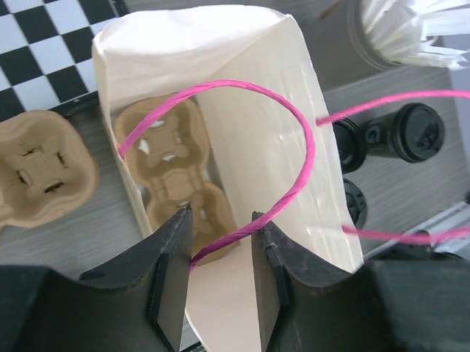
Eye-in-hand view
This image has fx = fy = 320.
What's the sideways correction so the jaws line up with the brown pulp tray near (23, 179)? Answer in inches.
8.5 in to the left or so.
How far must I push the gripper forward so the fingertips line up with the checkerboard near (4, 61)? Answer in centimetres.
Roughly 23.7 cm.
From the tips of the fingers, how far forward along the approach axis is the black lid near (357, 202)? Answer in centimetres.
Still 16.0 cm.
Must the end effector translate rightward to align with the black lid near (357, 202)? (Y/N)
Y.
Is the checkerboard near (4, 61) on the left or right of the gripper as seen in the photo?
left
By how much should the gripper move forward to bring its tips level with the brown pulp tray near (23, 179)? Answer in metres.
Around 0.136 m to go.
